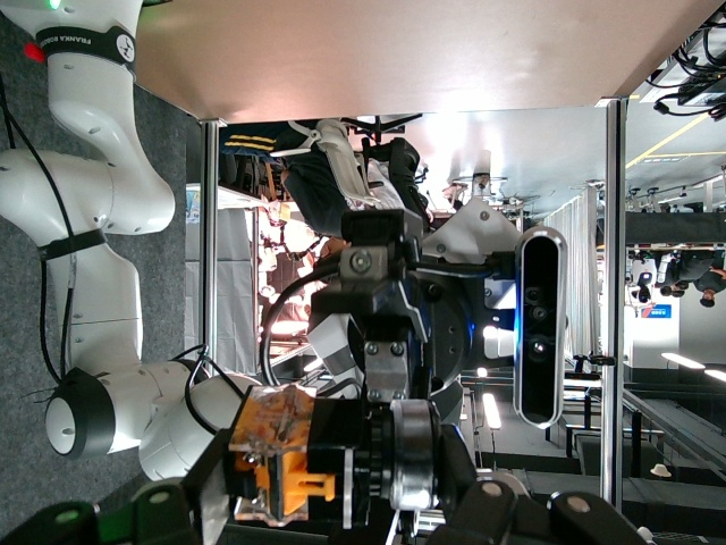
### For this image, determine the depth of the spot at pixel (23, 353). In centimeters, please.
82.0

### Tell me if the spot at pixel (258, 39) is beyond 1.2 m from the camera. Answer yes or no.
no

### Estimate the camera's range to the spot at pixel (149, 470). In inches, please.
19.8

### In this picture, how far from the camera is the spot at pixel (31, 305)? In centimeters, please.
83.2

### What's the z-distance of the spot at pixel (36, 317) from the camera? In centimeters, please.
84.3

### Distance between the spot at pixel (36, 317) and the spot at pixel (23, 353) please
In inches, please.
2.8

